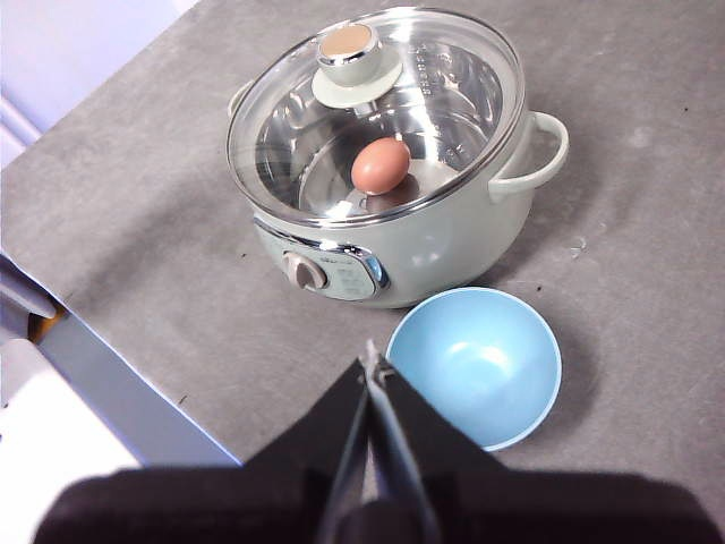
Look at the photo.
How far should I advance the hand so its fingertips are level with the egg located at (381, 164)?
Ignoring sideways offset, the egg located at (381, 164) is ahead of the fingertips along the approach axis by 32.5 centimeters.
How far left or right should I steer the arm to line up with the egg located at (381, 164)?
In the left-right direction, the egg located at (381, 164) is displaced from the claw by 0.9 centimeters to the right.
